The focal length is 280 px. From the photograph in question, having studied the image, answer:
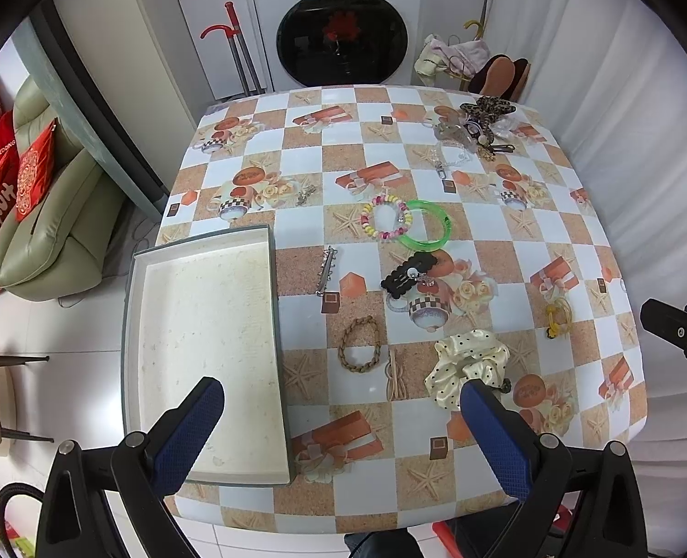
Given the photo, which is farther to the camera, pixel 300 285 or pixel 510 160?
pixel 510 160

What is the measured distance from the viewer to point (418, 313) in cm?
28.6

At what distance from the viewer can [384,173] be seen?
363mm

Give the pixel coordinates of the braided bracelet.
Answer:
(358, 344)

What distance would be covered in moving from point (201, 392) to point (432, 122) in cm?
48.5

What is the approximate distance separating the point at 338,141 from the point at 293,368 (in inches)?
12.76

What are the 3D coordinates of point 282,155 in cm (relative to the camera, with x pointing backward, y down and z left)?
(-38.5, -18.5, 9.0)

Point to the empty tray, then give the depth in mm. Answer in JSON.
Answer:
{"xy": [202, 478], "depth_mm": 216}

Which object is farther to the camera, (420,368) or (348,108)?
(348,108)

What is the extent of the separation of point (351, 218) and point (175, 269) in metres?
0.236

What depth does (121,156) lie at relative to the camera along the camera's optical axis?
698 millimetres

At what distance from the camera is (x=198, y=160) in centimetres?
39.6

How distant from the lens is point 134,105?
555 mm

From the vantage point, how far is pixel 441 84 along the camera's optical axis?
27.05 inches

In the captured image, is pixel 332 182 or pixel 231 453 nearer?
pixel 231 453

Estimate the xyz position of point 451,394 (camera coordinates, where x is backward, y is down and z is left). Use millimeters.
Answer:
(-250, 114, -109)

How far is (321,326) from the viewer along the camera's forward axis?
0.285m

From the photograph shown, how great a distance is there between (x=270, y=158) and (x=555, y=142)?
54.8cm

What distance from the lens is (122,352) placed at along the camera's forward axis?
0.271 m
